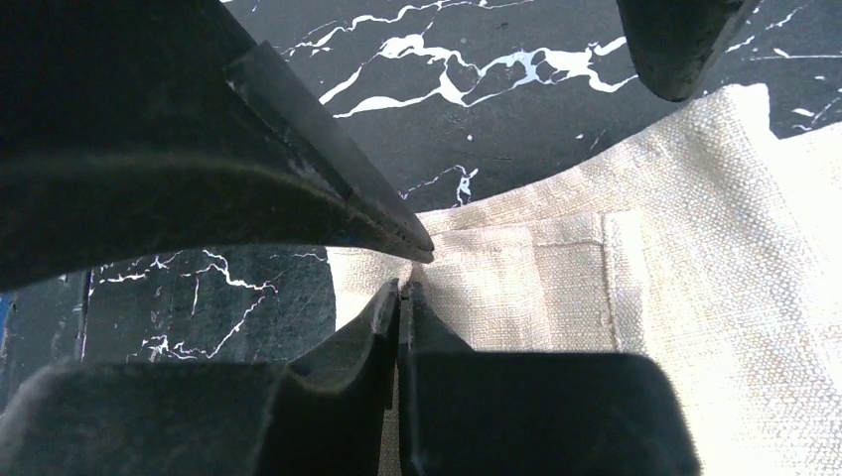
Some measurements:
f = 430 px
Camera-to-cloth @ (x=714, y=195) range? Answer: Roughly 12.6cm.
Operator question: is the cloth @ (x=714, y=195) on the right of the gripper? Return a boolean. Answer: True
